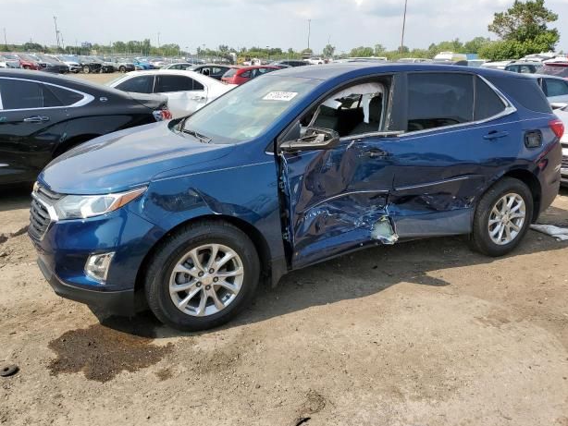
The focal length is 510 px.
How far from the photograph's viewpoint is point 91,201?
3073mm

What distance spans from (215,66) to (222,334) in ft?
59.7

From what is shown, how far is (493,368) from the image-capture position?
3.11 meters

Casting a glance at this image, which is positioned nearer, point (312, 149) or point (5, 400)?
point (5, 400)

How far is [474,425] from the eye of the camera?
262cm

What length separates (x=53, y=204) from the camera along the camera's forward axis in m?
3.21

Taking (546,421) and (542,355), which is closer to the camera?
(546,421)

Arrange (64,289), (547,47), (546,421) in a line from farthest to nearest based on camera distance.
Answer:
(547,47)
(64,289)
(546,421)

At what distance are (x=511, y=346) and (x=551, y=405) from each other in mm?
579

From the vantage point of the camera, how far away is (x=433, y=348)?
3299 millimetres

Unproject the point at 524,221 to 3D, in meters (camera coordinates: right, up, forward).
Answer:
(2.30, -0.08, 4.86)

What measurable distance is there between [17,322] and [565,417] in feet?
11.3

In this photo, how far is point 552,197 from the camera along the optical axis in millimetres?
5081

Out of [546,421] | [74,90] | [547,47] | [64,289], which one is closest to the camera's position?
[546,421]

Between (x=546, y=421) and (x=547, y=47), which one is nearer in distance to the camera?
(x=546, y=421)

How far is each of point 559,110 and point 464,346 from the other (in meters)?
6.34

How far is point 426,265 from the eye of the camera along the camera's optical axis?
4.63 metres

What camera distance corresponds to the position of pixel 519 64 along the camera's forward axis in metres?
15.5

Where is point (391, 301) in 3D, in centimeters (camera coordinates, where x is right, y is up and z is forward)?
(83, -68, 390)

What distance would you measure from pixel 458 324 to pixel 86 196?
2646 millimetres

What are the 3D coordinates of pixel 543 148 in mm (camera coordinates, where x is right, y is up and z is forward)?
(2445, 610, 4792)

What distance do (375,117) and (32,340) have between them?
2972mm

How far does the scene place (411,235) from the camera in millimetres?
4233
